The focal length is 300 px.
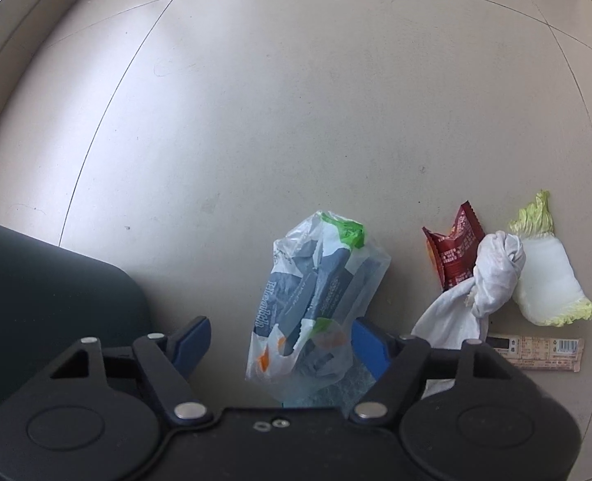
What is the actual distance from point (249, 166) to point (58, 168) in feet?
0.992

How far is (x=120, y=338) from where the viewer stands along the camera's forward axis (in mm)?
184

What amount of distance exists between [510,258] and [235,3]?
47.6 centimetres

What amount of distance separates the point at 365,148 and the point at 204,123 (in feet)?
0.545

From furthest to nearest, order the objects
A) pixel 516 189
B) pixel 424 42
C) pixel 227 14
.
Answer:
pixel 227 14 > pixel 424 42 > pixel 516 189

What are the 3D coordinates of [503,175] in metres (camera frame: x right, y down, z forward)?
(0.198, -0.063, 0.236)

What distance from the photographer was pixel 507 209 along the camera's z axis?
0.229 m

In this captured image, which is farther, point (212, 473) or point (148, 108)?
point (148, 108)

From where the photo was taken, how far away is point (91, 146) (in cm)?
32.2

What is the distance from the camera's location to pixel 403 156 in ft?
0.834

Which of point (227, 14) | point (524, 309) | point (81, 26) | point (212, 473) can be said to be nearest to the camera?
point (212, 473)

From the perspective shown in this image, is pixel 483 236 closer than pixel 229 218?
Yes

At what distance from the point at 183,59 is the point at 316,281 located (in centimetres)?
34.8

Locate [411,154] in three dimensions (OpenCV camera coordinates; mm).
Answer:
(104, -78, 254)

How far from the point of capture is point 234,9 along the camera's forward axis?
1.136ft

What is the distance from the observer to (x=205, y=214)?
0.881 ft

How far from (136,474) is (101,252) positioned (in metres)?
0.306

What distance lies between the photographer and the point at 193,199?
10.80 inches

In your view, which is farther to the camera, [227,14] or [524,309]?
[227,14]

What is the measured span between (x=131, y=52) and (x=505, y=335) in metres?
0.594

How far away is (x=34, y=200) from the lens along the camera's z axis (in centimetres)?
33.0

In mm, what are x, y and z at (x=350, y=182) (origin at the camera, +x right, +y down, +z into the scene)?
(47, -50, 255)

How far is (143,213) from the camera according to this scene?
0.280m
